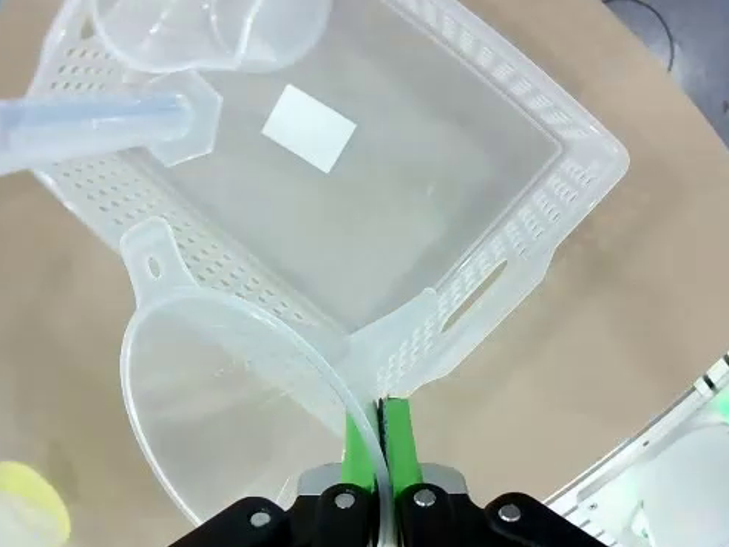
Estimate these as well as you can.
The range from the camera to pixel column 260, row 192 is 338 millimeters.
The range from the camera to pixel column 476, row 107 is 294 millimeters.
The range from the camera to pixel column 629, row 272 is 305 millimeters.
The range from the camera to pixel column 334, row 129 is 316 millimeters.
